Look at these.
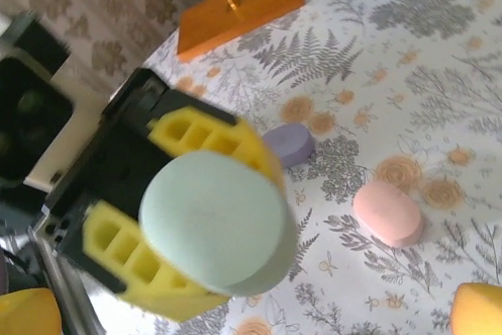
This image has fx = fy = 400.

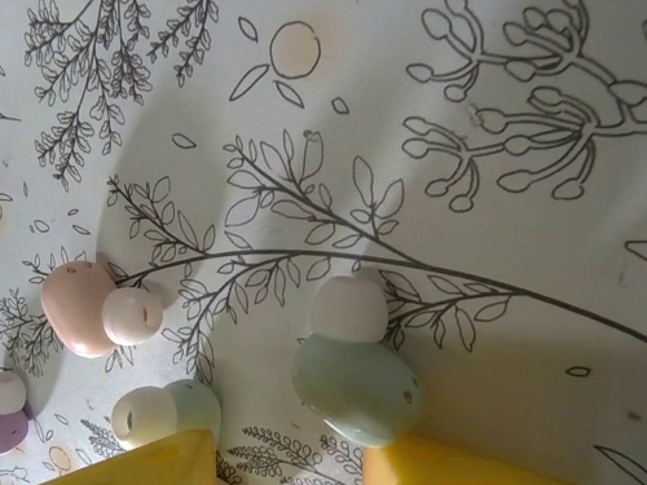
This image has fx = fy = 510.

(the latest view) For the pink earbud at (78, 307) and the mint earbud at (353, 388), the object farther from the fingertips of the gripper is the pink earbud.
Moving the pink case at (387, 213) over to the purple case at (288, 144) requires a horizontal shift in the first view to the left.
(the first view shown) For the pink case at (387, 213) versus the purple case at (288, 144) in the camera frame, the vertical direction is down.
